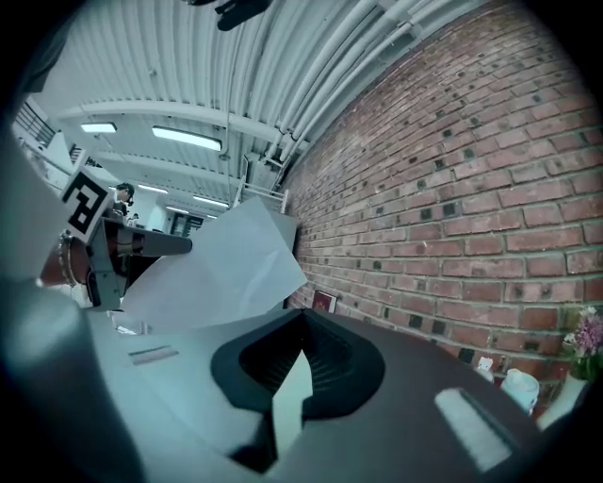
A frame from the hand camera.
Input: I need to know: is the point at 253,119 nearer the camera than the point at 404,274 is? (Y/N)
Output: N
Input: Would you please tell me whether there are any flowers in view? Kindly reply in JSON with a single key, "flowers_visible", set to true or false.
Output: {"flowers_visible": true}
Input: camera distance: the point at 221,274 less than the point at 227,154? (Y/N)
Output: Y
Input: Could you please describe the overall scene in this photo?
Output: This is a wide, round-edged view of an indoor space with a red brick wall on the right and a white ridged ceiling with pipes and strip lights above. A large pale, flat-sided object stands near the middle, with a black-and-white square marker to its left. Dark gripper parts are in the foreground, and some flowers and small white items sit at the lower right.
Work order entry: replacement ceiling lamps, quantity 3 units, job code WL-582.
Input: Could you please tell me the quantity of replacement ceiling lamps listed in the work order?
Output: The work order lists 3 units.
